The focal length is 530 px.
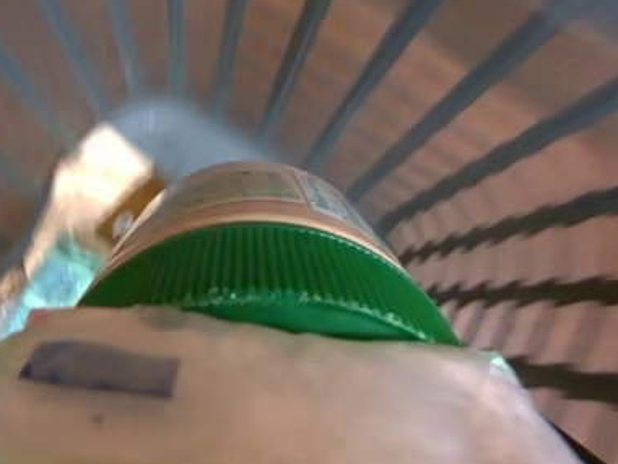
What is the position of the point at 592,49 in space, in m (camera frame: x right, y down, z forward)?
(0.087, -0.057, 0.172)

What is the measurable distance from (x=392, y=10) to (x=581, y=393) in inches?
5.85

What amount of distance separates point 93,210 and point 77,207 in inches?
0.41

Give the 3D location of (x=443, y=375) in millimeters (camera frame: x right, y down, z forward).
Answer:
(16, 18, 69)

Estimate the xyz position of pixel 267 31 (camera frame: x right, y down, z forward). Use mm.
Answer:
(-20, -95, 246)

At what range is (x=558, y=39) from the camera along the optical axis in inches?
6.89

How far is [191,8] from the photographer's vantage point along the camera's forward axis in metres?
0.256

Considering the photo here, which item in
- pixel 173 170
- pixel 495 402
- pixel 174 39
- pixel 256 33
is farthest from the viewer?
pixel 173 170

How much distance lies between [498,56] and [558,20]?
0.027 metres

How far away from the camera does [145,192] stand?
0.327 metres

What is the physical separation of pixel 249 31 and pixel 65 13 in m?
0.087

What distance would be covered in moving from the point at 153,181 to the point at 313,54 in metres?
0.146

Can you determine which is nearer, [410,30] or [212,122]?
[410,30]

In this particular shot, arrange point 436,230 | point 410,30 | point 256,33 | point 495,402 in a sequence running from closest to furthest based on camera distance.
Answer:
point 495,402 → point 410,30 → point 256,33 → point 436,230

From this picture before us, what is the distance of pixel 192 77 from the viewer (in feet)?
1.037

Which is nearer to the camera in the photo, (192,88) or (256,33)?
(256,33)

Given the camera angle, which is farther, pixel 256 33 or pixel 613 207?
pixel 256 33

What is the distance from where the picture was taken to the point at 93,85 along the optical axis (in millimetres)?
292

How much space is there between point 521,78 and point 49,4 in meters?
0.197

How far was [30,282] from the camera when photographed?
0.894 feet

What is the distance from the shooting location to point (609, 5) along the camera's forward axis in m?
0.157

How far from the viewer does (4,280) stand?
29.7 centimetres

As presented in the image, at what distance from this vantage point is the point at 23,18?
0.209 m
